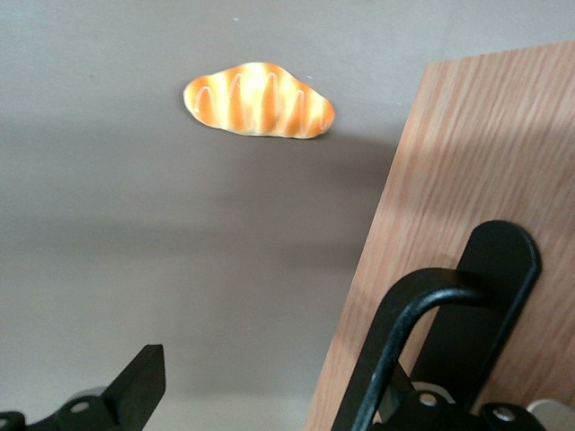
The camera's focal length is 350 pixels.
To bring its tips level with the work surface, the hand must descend 21 centimetres.
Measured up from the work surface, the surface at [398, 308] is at 26 centimetres.
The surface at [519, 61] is 22 centimetres above the work surface.
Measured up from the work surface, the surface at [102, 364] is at 0 centimetres.
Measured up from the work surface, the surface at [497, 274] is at 26 centimetres.
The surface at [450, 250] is 23 centimetres above the work surface.
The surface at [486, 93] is 21 centimetres above the work surface.
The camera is 35 centimetres above the work surface.
